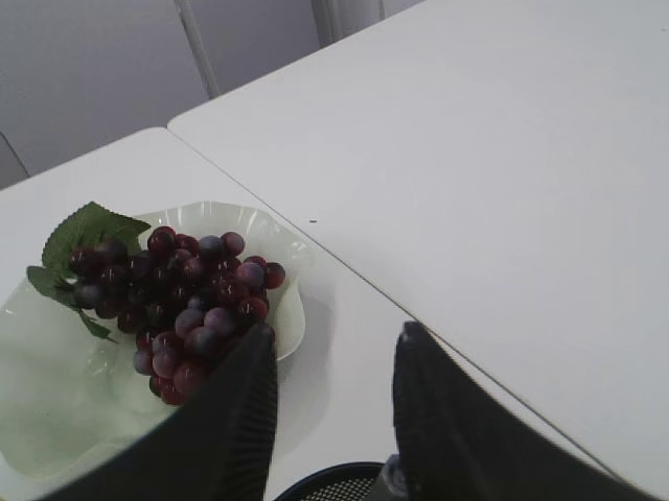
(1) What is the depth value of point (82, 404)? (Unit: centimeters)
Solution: 34
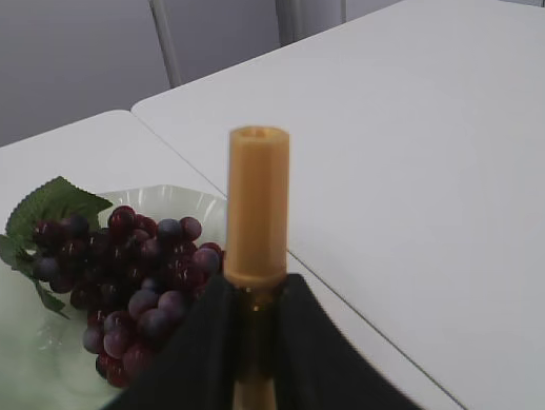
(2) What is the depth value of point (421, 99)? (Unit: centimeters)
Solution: 60
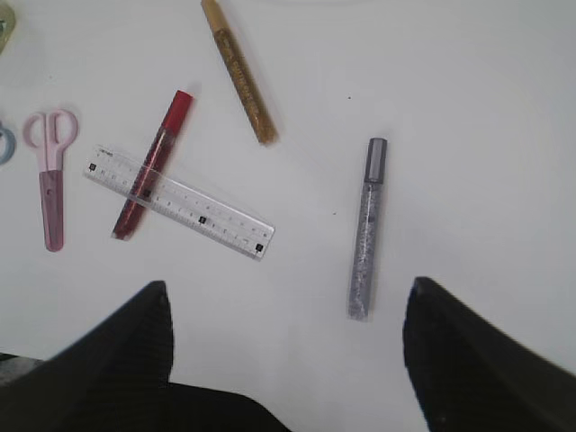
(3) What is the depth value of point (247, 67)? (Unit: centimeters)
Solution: 35
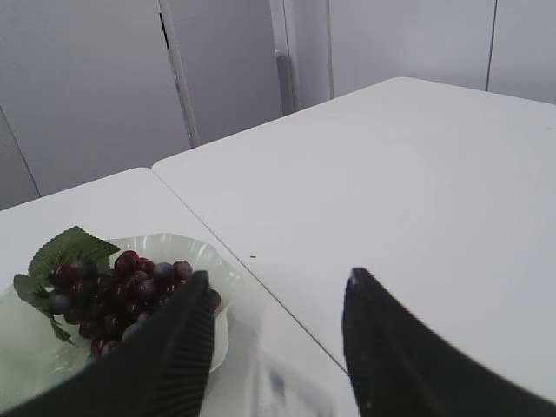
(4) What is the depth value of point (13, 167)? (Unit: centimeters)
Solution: 104
